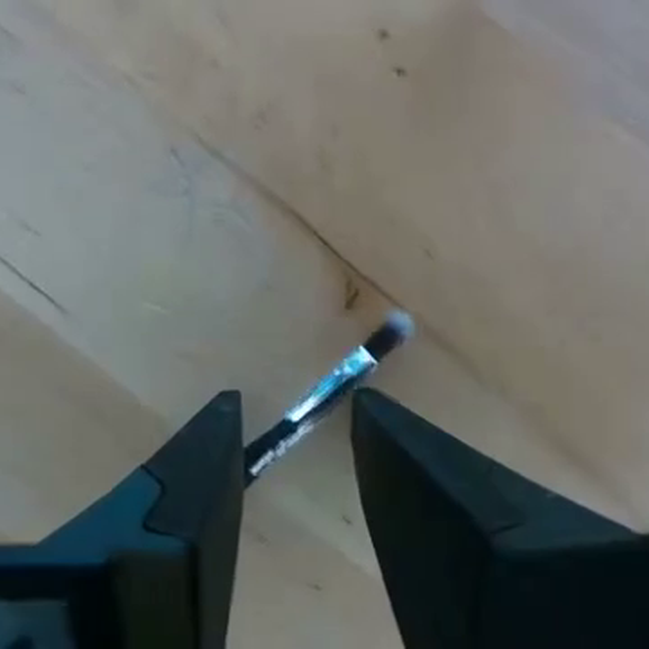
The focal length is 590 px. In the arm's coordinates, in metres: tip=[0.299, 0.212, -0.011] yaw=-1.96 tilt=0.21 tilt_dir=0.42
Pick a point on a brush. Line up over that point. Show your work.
Brush: at (269, 447)
Spot straight below the gripper: (309, 417)
Offset right in the picture ≈ -0.007 m
Offset up in the picture ≈ -0.004 m
Picture right, in the arm's axes = (cos(yaw), sin(yaw)) = (cos(-1.96), sin(-1.96)) = (-0.379, -0.925)
Picture up, in the arm's axes = (-sin(yaw), cos(yaw)) = (0.925, -0.379)
Move = offset right × picture right + offset up × picture up = -0.007 × (-0.379, -0.925) + (-0.004) × (0.925, -0.379) = (-0.001, 0.008) m
Target = tip + move = (0.299, 0.212) + (-0.001, 0.008) = (0.298, 0.220) m
Length of the move = √((-0.001)² + 0.008²) = 0.008 m
Lined up before moving (within 0.02 m)? 0.008 < 0.02, so yes
